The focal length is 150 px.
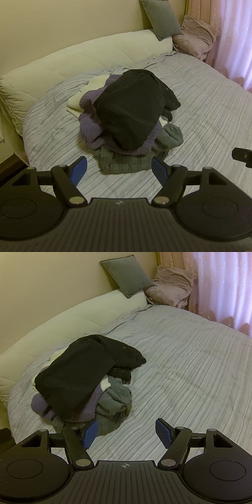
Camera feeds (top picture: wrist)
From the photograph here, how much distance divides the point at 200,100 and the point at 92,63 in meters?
0.661

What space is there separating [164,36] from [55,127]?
1.251 meters

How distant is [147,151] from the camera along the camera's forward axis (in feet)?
1.495

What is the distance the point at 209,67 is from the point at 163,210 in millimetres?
1372

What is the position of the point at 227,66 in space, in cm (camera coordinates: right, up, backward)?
(124.3, 71.1, -131.6)

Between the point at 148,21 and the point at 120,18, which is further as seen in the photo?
the point at 148,21

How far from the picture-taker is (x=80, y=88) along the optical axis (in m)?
0.637

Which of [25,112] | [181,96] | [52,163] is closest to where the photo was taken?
[52,163]

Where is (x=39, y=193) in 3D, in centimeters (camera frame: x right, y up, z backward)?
(-4.3, -3.4, -5.7)

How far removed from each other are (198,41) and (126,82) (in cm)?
137.2

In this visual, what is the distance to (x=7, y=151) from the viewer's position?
0.532 m

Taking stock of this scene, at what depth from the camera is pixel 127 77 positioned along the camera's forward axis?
51.9 cm

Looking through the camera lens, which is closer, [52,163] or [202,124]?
[52,163]

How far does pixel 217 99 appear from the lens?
0.769 meters

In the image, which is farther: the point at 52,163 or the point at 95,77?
the point at 95,77

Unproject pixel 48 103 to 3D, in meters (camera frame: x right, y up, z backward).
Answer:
(-0.371, 0.109, -0.612)

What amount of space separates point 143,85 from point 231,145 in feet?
1.690

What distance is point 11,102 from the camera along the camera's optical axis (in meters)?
0.567

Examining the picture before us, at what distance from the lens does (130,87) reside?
481 millimetres

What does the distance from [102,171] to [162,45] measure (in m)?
1.210

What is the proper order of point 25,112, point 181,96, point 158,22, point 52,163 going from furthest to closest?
point 158,22 → point 181,96 → point 25,112 → point 52,163

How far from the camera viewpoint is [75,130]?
53.6cm

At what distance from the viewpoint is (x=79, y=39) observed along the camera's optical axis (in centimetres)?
73.7
